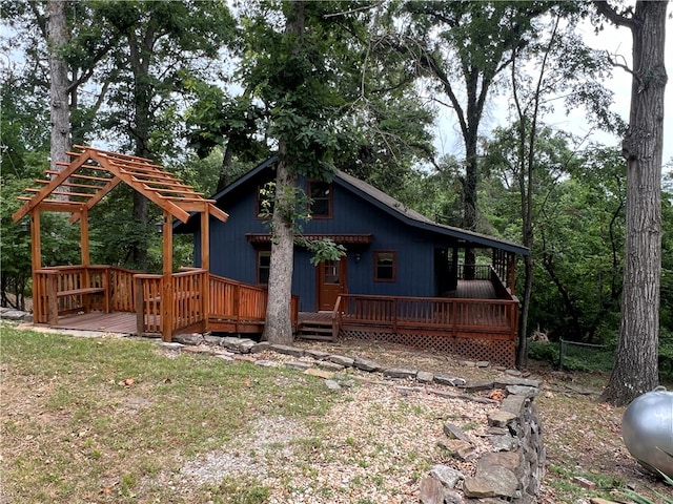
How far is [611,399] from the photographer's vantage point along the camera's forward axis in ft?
28.3

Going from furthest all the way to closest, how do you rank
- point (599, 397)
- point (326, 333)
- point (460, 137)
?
point (460, 137) → point (326, 333) → point (599, 397)

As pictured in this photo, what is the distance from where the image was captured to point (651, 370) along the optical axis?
8.41 m

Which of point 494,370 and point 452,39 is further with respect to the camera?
point 452,39

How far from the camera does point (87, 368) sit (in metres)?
5.71

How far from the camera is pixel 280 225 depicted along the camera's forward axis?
908 cm

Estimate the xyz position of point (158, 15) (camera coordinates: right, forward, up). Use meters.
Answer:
(-5.54, 13.80, 7.36)

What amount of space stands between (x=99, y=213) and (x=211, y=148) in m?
10.2

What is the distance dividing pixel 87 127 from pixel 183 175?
3.64 m

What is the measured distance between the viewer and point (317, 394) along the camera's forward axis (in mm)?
5504

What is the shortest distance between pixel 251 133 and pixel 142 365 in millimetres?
5159

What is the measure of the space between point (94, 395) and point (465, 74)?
16.6 meters

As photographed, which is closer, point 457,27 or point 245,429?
point 245,429

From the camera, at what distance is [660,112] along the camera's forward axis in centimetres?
840

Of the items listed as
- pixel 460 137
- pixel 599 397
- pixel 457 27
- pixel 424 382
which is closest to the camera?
pixel 424 382

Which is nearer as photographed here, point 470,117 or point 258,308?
point 258,308

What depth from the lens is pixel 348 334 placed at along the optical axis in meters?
12.1

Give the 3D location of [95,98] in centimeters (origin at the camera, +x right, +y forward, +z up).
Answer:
(-929, 1709, 593)

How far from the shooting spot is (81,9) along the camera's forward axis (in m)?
14.9

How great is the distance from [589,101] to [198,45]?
1260 centimetres

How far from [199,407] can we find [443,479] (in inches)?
104

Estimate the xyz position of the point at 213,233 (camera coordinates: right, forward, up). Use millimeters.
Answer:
(-4024, 14594, 605)

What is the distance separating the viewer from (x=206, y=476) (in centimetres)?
358
